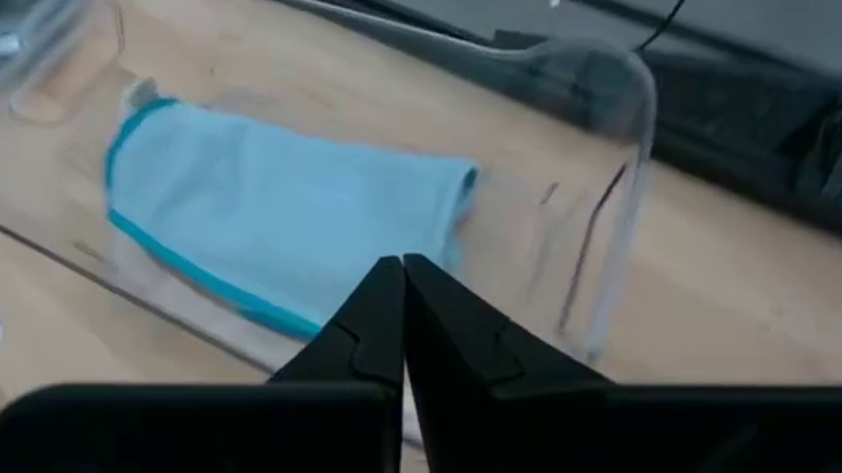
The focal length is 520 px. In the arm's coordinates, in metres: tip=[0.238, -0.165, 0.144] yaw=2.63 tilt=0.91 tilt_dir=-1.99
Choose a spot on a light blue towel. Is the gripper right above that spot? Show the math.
Light blue towel: at (270, 209)
Going straight down, the gripper lands at: (412, 401)
Offset right in the picture ≈ -0.069 m
Offset up in the picture ≈ 0.093 m
Picture right, in the arm's axes = (cos(yaw), sin(yaw)) = (cos(2.63), sin(2.63)) = (-0.872, 0.490)
Picture up, in the arm's axes = (-sin(yaw), cos(yaw)) = (-0.490, -0.872)
Move = offset right * picture right + offset up * picture up = -0.069 * (-0.872, 0.490) + 0.093 * (-0.490, -0.872) = (0.015, -0.115) m
Goal = tip + move = (0.238, -0.165) + (0.015, -0.115) = (0.253, -0.280) m
Length of the move = sqrt(0.015^2 + (-0.115)^2) = 0.116 m
Lined up (within 0.02 m)? 0.116 >= 0.02, so no
